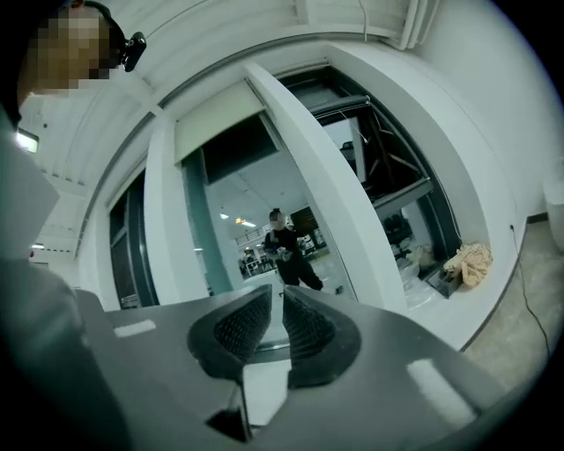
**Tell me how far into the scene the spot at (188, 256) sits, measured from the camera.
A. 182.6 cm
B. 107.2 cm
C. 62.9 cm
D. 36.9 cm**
C

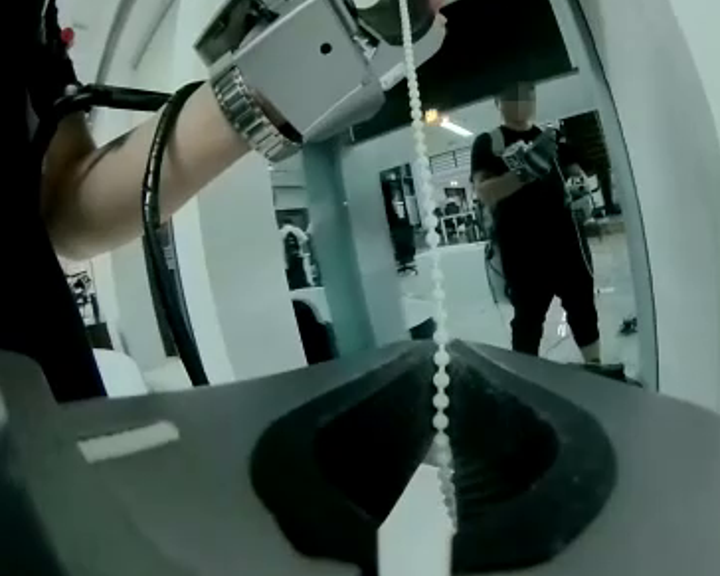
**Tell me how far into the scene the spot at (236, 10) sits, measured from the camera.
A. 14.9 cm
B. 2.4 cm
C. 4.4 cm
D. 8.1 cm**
A

